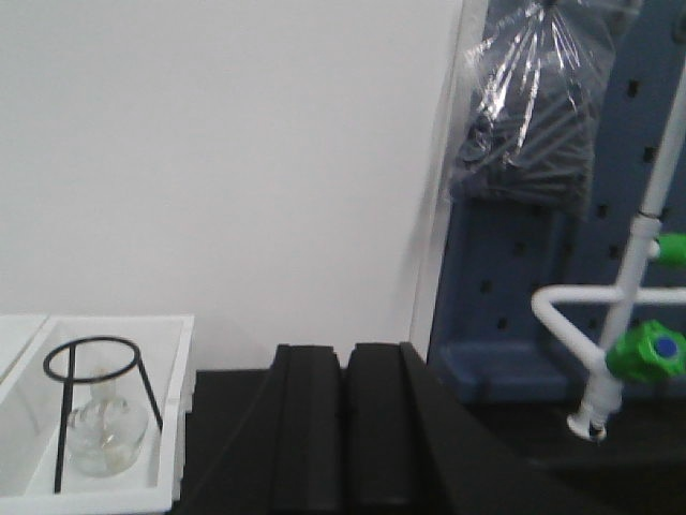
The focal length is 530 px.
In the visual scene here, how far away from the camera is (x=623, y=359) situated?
1.358 ft

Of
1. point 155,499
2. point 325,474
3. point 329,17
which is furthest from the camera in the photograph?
point 329,17

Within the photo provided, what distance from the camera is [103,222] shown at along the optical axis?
643 mm

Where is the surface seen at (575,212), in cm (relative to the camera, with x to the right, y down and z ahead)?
(28.2, -3.6, 64.5)

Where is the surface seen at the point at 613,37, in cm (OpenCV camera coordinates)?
(32.0, -24.4, 63.0)

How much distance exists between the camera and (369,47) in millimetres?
629

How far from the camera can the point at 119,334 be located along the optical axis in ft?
1.98

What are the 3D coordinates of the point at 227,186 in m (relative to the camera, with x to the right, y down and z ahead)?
(-0.142, -0.070, 0.653)

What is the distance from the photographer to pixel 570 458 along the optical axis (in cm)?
61.8

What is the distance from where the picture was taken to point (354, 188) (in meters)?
0.68

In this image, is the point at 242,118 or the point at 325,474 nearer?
the point at 325,474

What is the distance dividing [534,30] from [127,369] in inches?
22.06

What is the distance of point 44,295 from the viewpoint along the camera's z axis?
660 millimetres

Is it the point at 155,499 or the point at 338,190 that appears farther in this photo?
the point at 338,190

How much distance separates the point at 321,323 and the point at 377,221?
0.16m

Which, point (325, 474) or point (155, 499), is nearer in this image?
point (325, 474)

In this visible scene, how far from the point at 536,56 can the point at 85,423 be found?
60.8 centimetres

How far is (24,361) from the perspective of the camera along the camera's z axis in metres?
0.51

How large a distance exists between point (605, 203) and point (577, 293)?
0.604 ft

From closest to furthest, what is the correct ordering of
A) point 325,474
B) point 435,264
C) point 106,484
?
point 325,474
point 106,484
point 435,264

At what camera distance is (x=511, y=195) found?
0.62 m

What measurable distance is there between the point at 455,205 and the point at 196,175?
0.33 metres

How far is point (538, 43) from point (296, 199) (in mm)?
337
